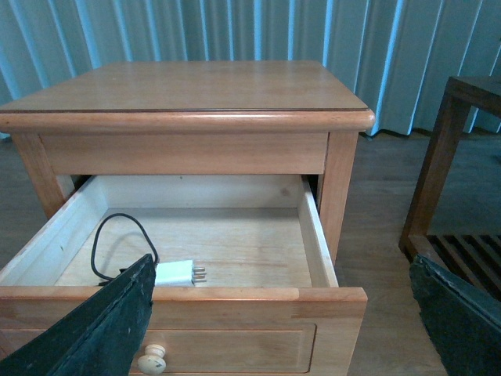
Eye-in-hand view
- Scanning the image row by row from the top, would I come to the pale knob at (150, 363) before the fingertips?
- No
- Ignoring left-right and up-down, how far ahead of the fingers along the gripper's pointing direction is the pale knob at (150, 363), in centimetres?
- 8.2 cm
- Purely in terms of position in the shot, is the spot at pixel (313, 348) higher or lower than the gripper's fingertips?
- Lower
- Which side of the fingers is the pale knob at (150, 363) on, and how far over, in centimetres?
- Left by 9.6 cm
